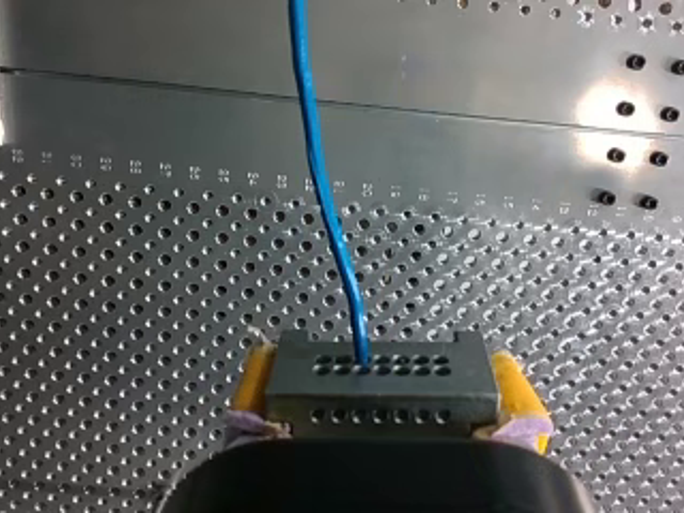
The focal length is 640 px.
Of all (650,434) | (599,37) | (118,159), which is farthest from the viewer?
(650,434)

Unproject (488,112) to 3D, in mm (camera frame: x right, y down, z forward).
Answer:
(98, -97, 431)

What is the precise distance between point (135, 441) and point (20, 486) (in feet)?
0.347

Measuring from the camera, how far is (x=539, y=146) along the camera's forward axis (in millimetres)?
436

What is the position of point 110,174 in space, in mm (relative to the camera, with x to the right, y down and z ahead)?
(-159, -56, 455)

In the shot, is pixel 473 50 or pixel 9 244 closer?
pixel 473 50

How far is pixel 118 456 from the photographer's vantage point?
0.518m

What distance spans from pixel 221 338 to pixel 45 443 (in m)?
0.167

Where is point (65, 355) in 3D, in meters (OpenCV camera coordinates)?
(-0.207, 0.075, 0.494)

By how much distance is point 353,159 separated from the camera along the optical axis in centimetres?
44.4

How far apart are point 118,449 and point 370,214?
27.7 cm

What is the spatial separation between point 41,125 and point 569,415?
17.19 inches

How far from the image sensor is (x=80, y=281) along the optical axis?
48.0cm

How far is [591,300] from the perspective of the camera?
0.465m

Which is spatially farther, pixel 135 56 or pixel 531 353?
pixel 531 353

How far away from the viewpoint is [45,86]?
44.0cm

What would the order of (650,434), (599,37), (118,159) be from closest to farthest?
(599,37)
(118,159)
(650,434)

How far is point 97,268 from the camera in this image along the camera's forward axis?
0.475 metres

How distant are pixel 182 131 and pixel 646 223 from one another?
0.329 m

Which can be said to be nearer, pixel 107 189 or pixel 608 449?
pixel 107 189

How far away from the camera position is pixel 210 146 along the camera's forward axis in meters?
0.446

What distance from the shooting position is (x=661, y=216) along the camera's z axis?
446mm

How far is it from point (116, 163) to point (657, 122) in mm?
368
